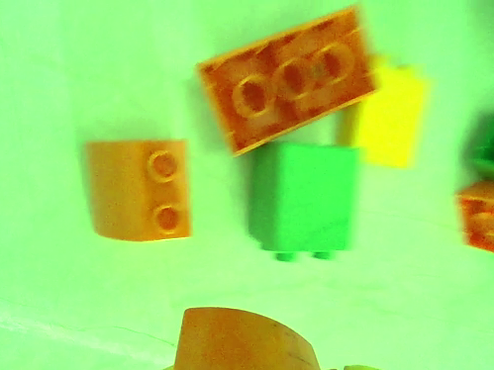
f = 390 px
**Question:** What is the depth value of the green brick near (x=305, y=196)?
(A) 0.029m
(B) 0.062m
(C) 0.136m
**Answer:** C

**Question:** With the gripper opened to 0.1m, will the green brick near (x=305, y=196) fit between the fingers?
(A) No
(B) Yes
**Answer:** B

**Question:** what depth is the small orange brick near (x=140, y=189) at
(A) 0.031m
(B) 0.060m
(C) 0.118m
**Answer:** C

